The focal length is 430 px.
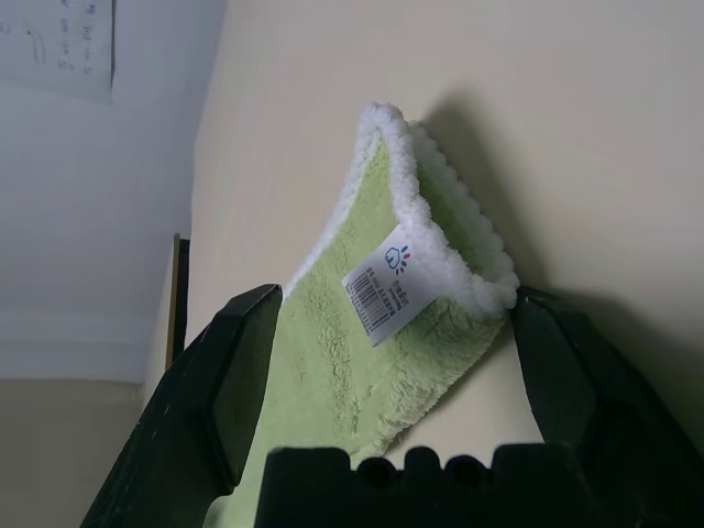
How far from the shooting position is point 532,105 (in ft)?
0.487

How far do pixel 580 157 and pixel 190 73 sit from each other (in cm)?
102.4

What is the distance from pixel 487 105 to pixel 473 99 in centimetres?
1.0

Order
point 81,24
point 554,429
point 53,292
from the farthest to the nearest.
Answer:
point 53,292 > point 81,24 > point 554,429

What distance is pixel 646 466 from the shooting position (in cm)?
7.0

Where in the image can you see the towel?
(331,364)

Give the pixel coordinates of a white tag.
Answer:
(385,288)

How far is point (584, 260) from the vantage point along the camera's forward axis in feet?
0.402

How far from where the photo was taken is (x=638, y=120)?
0.375 feet

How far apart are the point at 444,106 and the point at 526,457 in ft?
0.537

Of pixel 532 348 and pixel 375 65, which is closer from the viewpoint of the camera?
pixel 532 348

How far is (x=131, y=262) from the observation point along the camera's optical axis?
1270mm

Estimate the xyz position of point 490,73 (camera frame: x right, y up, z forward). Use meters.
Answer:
(0.056, 0.076, 0.170)

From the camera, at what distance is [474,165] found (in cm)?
16.9

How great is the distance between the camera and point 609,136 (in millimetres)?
121

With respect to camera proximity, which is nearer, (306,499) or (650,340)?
(306,499)

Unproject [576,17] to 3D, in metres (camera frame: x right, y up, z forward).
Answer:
(0.073, 0.079, 0.137)

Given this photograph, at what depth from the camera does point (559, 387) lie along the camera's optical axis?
91 millimetres

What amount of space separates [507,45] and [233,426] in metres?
0.162
